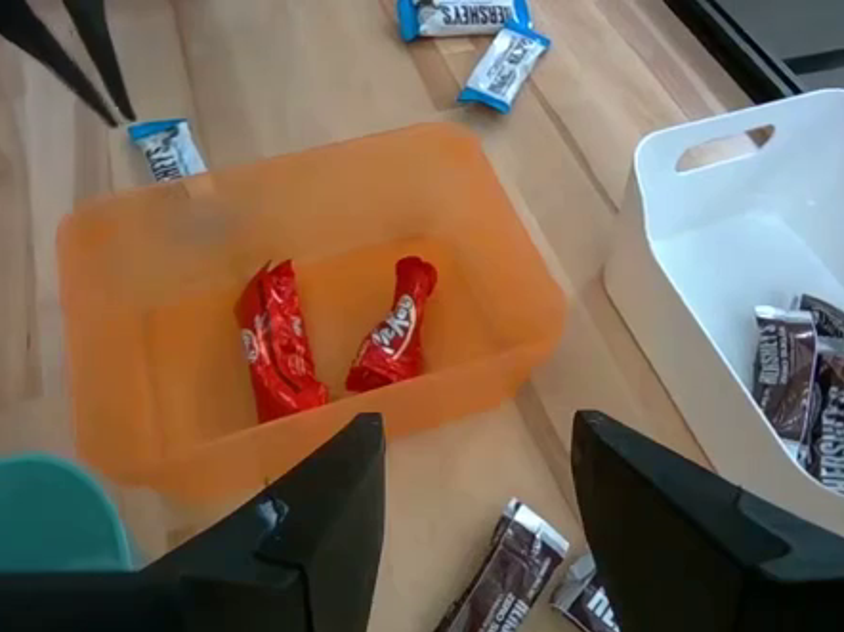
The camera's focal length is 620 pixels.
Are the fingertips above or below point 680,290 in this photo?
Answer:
In the photo, the fingertips are below point 680,290.
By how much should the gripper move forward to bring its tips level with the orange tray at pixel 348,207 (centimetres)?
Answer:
21.6 cm or so.
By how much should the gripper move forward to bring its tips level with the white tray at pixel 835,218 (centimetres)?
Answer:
23.2 cm or so.
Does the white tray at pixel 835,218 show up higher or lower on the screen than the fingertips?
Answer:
The white tray at pixel 835,218 is higher in the image.
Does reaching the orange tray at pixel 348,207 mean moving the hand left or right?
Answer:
Left for the orange tray at pixel 348,207.
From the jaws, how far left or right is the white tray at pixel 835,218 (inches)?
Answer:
Close to 7.9 in to the right.
